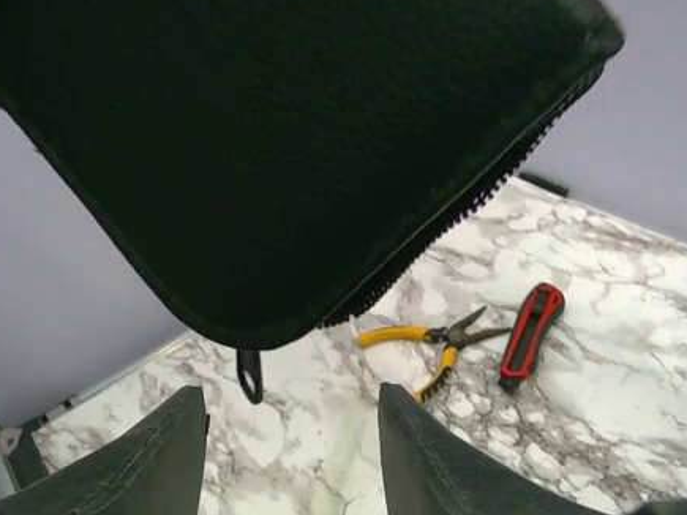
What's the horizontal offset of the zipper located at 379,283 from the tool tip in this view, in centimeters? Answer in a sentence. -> The side offset from the fingertips to the zipper located at 379,283 works out to 1.8 cm right.
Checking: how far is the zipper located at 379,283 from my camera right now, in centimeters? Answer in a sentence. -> In this image, the depth of the zipper located at 379,283 is roughly 11.2 cm.
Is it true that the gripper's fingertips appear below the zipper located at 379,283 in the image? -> Yes.
